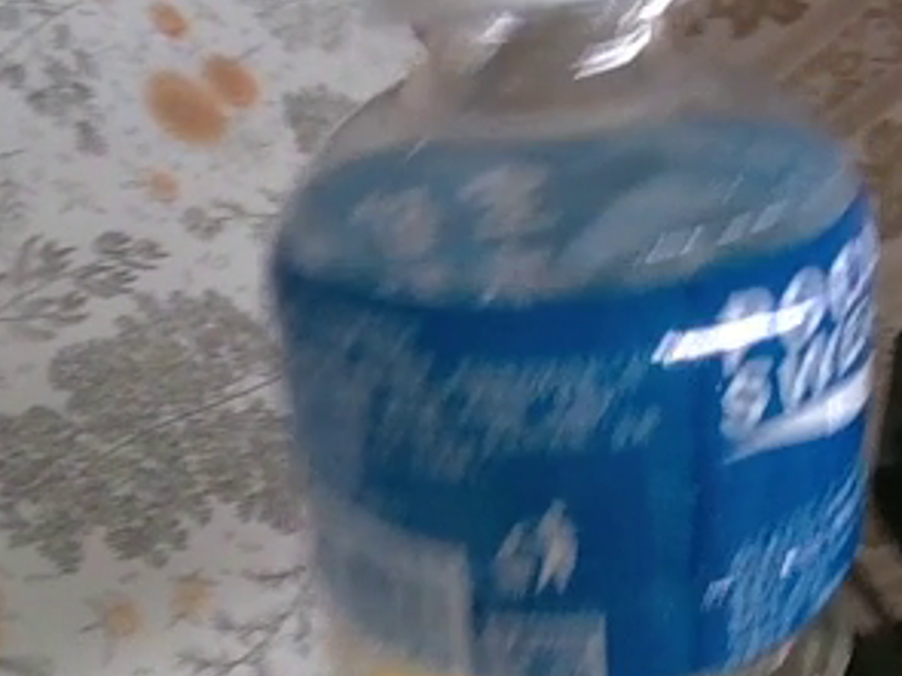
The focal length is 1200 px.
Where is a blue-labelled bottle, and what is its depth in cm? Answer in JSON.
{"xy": [573, 267], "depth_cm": 10.5}
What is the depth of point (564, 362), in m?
0.10
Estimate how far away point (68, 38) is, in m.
0.50
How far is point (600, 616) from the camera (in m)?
0.12
